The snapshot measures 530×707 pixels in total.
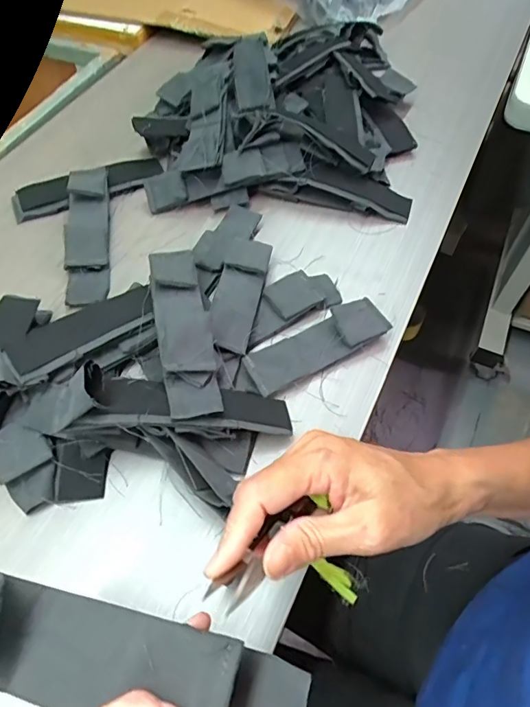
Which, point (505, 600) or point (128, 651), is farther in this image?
point (505, 600)

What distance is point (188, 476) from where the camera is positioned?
365 millimetres

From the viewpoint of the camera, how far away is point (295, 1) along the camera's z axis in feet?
2.727

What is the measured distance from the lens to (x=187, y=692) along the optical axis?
19.8 centimetres

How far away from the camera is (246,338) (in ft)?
1.507

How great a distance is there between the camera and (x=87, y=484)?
1.328 ft

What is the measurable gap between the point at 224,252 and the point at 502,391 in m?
1.003

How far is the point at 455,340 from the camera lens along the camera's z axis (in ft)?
4.204

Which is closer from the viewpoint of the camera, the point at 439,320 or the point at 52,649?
the point at 52,649

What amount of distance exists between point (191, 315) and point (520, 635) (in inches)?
13.44

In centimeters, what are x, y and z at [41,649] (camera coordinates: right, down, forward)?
(-10.7, 14.2, 22.4)

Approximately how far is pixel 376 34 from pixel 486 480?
2.490 feet

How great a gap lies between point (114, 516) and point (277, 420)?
0.161 m

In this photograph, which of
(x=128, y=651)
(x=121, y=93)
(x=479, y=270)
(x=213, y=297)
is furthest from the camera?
(x=479, y=270)

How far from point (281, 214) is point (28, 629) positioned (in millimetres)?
498

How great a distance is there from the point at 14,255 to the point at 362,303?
1.522 ft

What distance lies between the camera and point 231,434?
399mm

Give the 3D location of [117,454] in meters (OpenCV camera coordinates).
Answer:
(-0.132, 0.091, 0.419)

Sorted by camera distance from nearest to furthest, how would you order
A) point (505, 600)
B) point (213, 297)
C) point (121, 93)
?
point (505, 600)
point (213, 297)
point (121, 93)

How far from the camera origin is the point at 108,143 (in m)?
0.807

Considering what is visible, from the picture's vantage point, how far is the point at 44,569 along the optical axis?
1.227 ft

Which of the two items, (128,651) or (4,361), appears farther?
(4,361)

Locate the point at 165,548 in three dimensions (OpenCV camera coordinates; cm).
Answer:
(-8.3, 16.1, 38.7)
